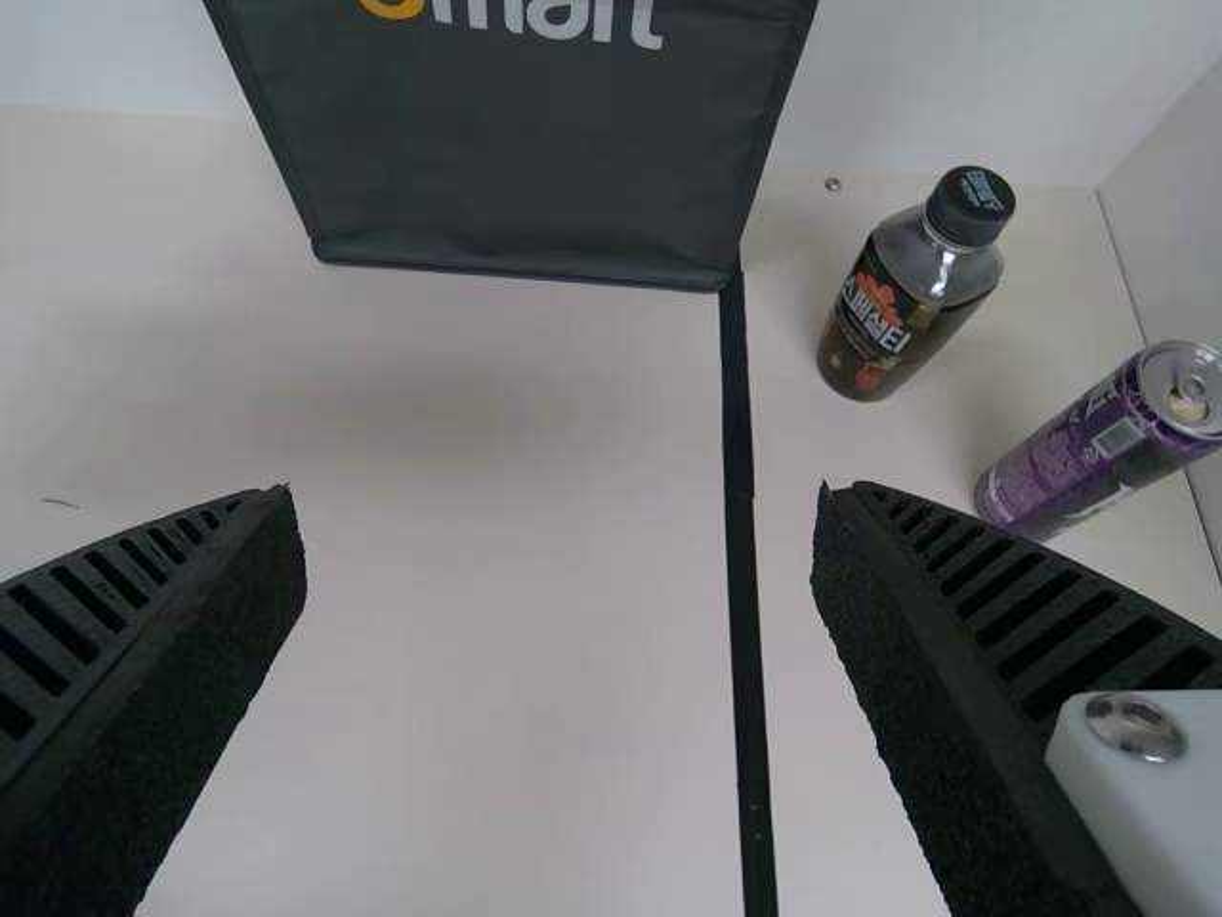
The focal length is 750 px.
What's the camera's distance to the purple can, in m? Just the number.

0.384

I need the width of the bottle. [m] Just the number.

0.074

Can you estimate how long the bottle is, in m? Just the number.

0.167

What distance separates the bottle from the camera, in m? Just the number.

0.409

